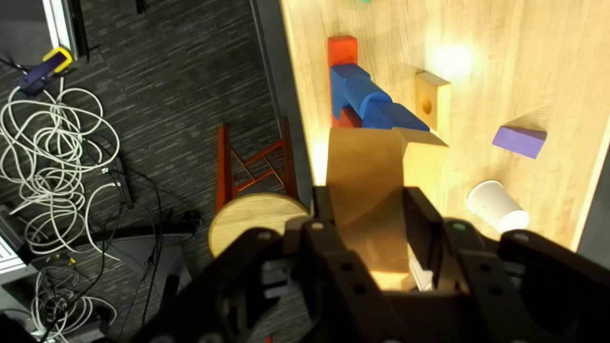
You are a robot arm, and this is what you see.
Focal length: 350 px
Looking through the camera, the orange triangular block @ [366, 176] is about 6.6 in away.
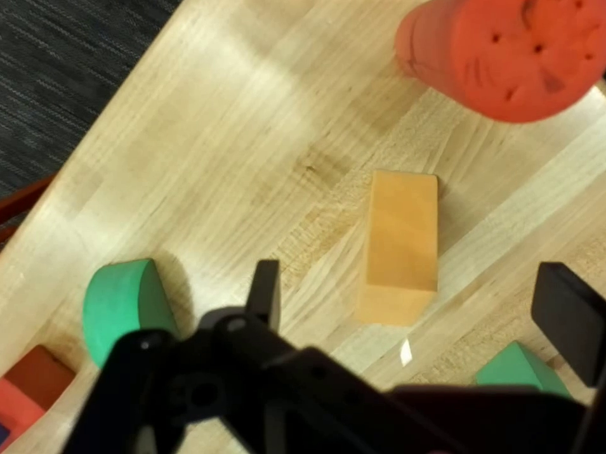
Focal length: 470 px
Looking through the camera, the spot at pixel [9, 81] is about 49.1 in away.
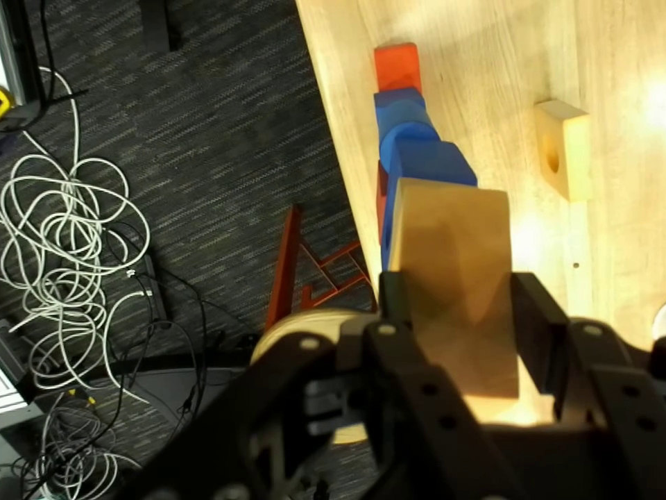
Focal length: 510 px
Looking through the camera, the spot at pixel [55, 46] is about 54.5 in away.
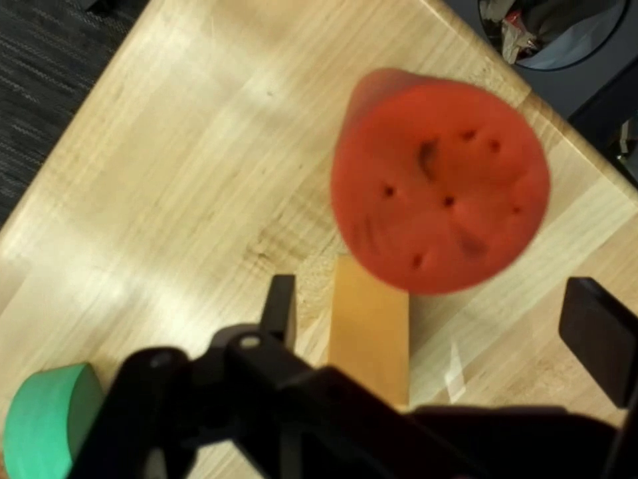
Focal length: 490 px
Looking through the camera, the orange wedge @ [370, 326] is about 9.0 in away.
